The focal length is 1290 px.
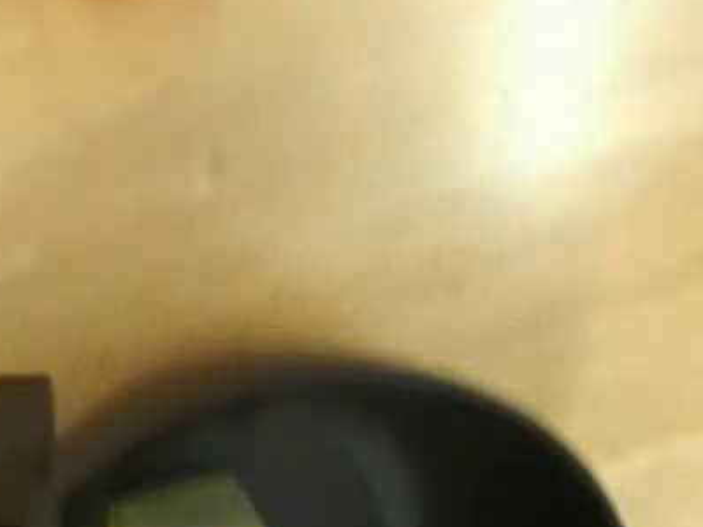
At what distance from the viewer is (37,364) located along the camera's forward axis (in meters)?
0.306

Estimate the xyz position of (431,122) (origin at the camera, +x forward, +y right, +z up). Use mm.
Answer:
(324, 19, 34)

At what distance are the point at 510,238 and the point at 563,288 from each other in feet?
0.074

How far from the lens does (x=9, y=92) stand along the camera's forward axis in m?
0.284

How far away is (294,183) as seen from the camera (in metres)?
0.316

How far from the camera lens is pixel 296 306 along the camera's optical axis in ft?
1.069

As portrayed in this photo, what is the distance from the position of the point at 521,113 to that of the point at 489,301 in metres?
0.049

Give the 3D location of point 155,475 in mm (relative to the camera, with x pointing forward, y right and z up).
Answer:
(318, -49, -53)

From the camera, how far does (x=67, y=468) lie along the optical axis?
0.836 feet

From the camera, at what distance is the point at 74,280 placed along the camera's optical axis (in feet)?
0.993

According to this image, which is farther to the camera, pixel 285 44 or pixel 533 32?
pixel 533 32

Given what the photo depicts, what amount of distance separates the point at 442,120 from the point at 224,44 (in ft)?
0.193

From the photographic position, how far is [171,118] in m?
0.300

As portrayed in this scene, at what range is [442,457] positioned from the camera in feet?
1.100

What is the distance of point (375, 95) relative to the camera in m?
0.316

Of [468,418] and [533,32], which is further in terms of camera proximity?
[533,32]

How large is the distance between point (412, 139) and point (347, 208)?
0.023 meters

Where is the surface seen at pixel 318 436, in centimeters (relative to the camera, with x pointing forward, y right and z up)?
(33.5, -0.9, -4.5)

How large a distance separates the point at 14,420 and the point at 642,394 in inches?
10.37

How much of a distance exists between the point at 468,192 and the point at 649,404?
90 mm
